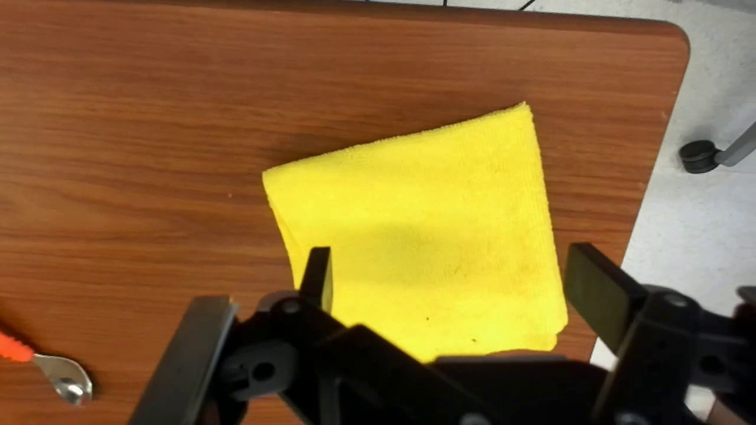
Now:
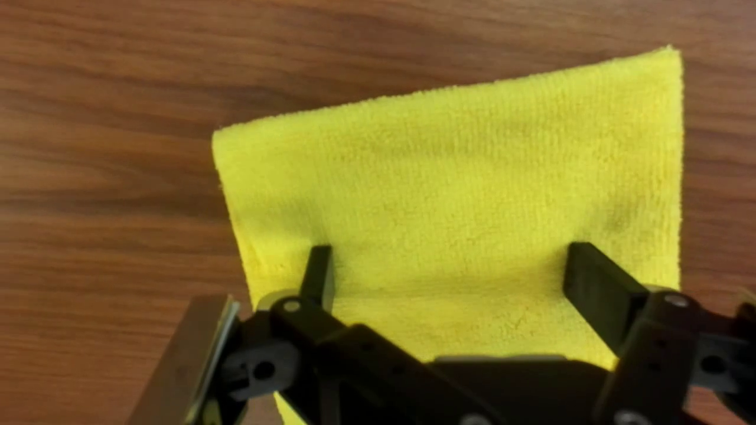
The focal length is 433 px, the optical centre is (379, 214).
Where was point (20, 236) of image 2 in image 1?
[123, 256]
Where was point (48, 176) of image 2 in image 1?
[137, 224]
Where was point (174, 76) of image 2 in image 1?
[203, 169]
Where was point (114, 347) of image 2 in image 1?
[178, 318]
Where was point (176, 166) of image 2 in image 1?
[208, 217]
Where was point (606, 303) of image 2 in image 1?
on the gripper
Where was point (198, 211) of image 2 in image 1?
[221, 241]
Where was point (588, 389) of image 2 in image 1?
on the gripper
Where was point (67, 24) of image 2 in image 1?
[144, 144]
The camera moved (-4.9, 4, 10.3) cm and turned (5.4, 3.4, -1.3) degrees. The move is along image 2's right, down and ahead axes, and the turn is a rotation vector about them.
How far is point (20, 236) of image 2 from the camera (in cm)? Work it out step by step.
In image 1: (123, 256)
Lens distortion: small
With the camera's turn undone = (123, 256) rotated by (-5.4, -3.4, 1.3) degrees = (82, 294)
Shift in x = 82 - 20 = 62 px
Pixels from centre = 82 - 379 = -297 px
Depth = (focal length * move right - pixels from centre * move ahead) / shift = (433 * (-4.9) - (-297) * 10.3) / 62 = (-2121.7 - (-3059.1)) / 62 = 937.4 / 62 = 15.1 cm
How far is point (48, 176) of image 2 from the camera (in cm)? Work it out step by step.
In image 1: (137, 224)
Lens distortion: small
With the camera's turn undone = (137, 224) rotated by (-5.4, -3.4, 1.3) degrees = (100, 260)
Shift in y = 260 - 176 = 84 px
Pixels from centre = 260 - 214 = 46 px
Depth = (focal length * move down - pixels from centre * move ahead) / shift = (433 * 4 - 46 * 10.3) / 84 = (1732 - 473.8) / 84 = 1258.2 / 84 = 15.0 cm
